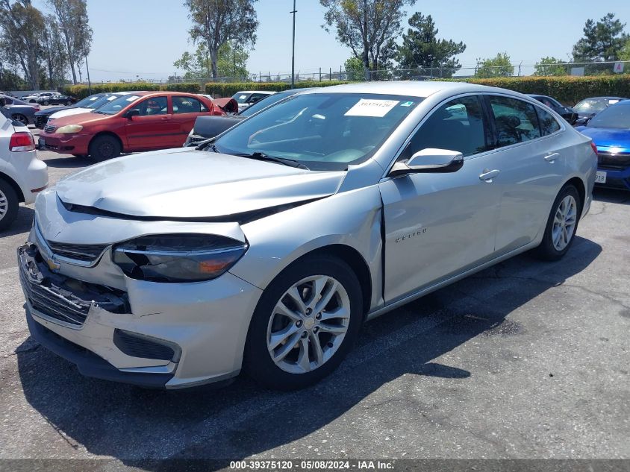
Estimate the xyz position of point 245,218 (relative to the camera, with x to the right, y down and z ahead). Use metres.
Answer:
(-0.34, -0.09, 2.69)

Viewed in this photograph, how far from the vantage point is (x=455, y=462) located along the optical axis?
8.09 feet

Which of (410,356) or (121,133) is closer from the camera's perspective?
(410,356)

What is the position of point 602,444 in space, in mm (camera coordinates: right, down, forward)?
(1373, 997, 2608)

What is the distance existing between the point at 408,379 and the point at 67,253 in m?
1.96

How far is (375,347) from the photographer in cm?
354

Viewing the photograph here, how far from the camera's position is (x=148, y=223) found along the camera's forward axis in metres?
2.56

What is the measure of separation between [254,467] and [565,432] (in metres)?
1.53

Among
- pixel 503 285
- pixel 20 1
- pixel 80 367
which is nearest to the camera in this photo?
pixel 80 367

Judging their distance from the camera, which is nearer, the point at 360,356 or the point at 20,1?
the point at 360,356

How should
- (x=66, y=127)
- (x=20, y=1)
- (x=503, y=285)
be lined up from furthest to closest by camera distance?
1. (x=20, y=1)
2. (x=66, y=127)
3. (x=503, y=285)

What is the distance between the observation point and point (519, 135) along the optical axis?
14.6 feet

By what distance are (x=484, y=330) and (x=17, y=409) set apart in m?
2.89

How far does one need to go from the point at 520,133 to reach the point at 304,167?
2.13 m

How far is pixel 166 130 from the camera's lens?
12.6 metres

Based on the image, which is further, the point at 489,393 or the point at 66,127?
the point at 66,127

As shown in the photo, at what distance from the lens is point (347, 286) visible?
9.98ft

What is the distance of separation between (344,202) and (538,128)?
255 centimetres

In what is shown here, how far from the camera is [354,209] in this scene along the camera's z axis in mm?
3041

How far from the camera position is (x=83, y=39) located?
74521 millimetres

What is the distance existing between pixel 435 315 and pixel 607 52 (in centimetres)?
8662

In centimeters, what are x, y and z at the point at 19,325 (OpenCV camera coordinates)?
(-203, 62, 376)

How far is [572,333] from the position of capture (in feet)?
12.4
